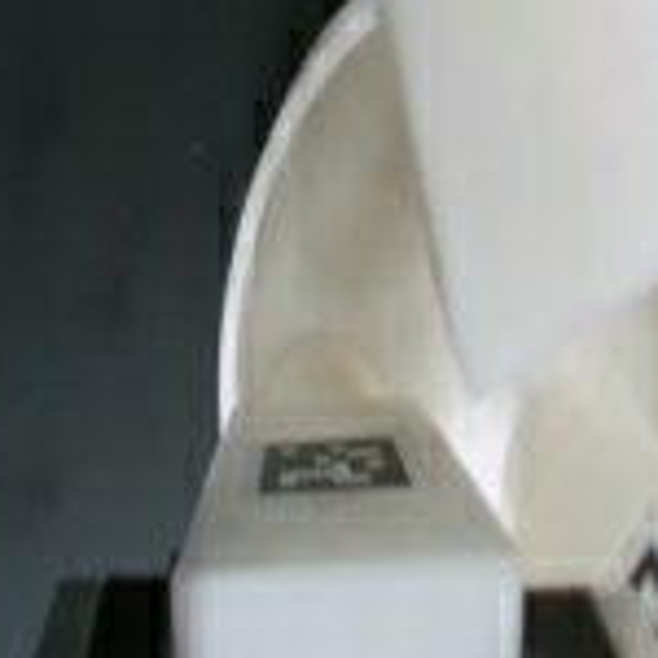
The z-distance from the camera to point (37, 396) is 7in.
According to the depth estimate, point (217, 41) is 6in from the camera.
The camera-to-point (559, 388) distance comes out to 6in.
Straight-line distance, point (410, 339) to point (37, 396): 4in.
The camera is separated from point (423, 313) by 6in.
